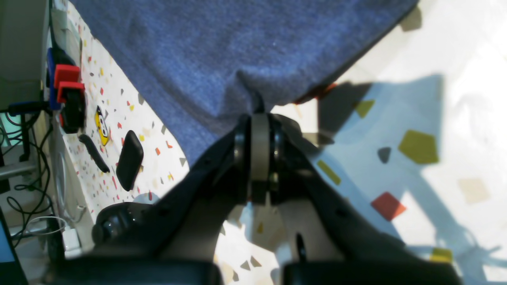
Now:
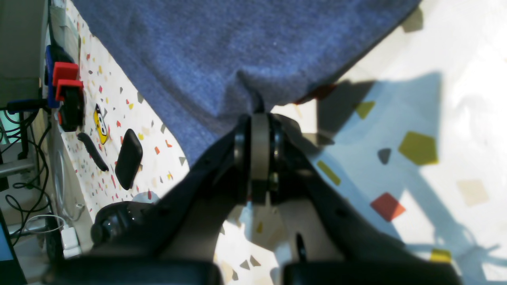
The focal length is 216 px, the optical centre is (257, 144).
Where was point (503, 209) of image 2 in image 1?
[505, 209]
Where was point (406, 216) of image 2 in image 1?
[406, 215]
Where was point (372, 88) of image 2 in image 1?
[372, 87]
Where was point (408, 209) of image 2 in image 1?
[408, 208]
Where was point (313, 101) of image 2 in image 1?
[313, 101]
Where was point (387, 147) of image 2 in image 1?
[387, 146]
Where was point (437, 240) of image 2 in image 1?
[438, 241]
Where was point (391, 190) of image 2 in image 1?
[392, 190]
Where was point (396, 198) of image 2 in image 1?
[396, 198]
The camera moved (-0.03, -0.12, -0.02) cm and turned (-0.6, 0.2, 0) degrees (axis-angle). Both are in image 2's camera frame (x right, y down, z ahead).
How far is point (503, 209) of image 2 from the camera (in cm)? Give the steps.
In image 1: (505, 209)
Lens distortion: too large to triangulate
Depth by eye ≈ 7.7 cm
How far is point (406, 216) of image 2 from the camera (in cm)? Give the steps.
In image 1: (406, 215)
Lens distortion: small
With the camera's turn undone = (406, 215) rotated by (0.6, -0.2, 0) degrees = (404, 212)
Parallax in y = 212 − 216 = -4 px, too small to triangulate
Depth by eye ≈ 9.6 cm
